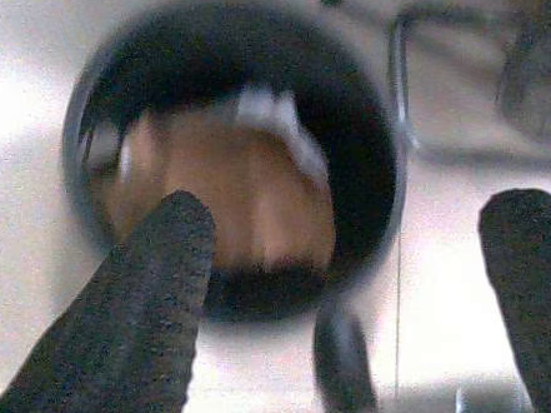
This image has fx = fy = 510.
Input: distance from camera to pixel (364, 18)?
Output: about 696mm
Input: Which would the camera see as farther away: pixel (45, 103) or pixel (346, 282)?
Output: pixel (45, 103)
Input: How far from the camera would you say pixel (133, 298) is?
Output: about 70mm
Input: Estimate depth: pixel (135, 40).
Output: about 365mm
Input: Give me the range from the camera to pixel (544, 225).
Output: about 82mm
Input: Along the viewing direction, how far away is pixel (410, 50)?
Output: about 720mm
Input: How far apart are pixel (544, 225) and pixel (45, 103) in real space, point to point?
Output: about 597mm
